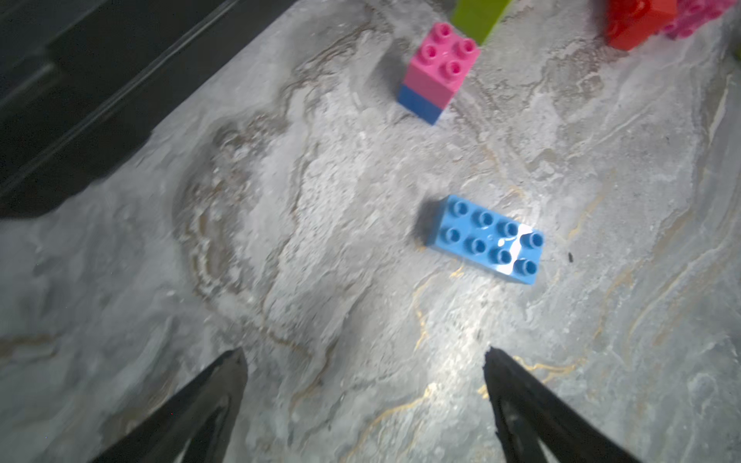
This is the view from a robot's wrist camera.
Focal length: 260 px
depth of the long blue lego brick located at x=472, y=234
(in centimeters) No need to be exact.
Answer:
15 centimeters.
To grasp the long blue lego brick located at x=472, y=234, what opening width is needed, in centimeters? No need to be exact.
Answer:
3 centimeters.
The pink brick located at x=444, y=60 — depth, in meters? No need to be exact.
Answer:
0.15 meters.
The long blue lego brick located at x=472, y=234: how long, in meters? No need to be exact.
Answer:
0.07 meters.
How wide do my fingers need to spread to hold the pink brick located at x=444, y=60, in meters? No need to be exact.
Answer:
0.03 meters.
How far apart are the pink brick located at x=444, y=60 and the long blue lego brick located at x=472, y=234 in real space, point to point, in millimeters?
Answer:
95 millimeters.
